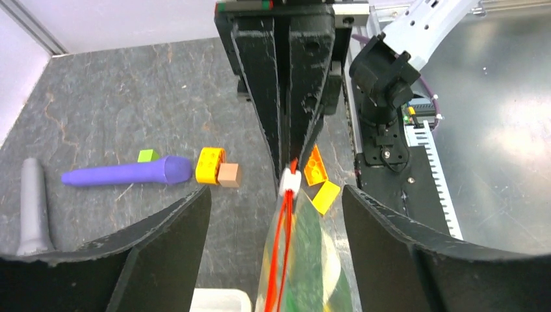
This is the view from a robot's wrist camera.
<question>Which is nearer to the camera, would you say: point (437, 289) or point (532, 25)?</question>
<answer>point (437, 289)</answer>
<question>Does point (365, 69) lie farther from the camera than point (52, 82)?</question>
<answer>No</answer>
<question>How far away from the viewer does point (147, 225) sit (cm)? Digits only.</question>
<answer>9.2</answer>
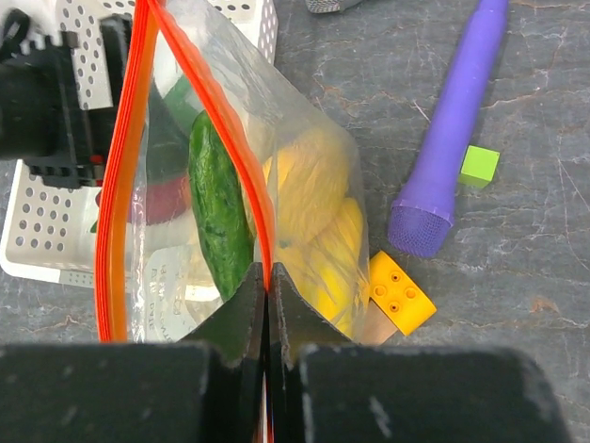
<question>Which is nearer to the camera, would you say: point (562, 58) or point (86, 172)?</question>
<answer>point (86, 172)</answer>
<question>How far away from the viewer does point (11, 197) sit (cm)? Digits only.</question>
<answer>33.5</answer>
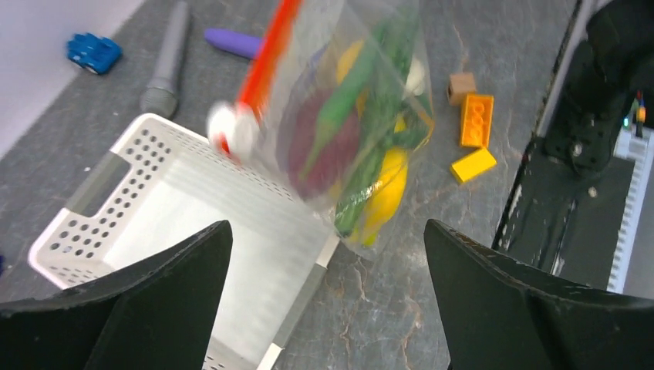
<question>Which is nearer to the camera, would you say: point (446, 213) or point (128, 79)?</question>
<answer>point (446, 213)</answer>
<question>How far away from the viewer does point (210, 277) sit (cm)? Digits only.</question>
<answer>12.1</answer>
